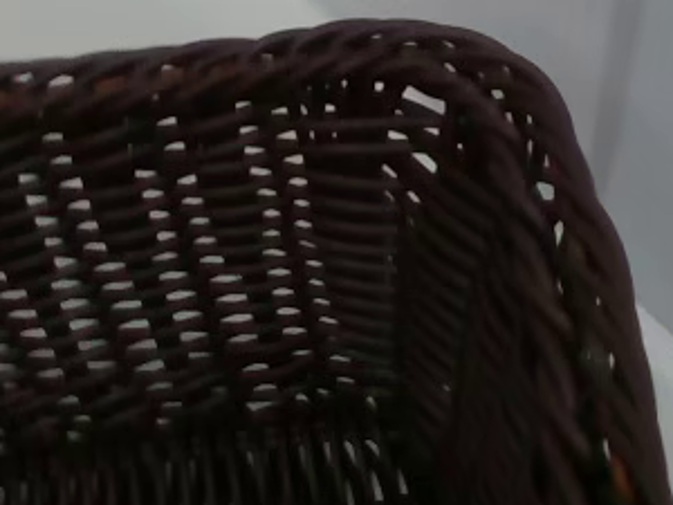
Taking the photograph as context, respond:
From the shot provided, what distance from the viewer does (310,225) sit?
332 mm

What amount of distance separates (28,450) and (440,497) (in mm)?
113

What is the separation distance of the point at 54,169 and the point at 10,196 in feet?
0.046

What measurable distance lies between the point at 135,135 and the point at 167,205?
23 millimetres

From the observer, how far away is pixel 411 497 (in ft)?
1.167

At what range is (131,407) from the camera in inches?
14.55

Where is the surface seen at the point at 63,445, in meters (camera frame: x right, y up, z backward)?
(-0.074, -0.052, -0.370)

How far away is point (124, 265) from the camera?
337mm

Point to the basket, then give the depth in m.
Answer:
(227, 402), 0.373 m

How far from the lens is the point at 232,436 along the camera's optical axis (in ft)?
1.217

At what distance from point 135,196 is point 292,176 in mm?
38

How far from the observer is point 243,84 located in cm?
30.2

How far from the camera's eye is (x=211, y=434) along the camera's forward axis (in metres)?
0.371

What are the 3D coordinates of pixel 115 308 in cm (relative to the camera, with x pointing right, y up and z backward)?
(-5.7, -1.4, -34.7)

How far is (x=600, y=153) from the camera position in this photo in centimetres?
37.7
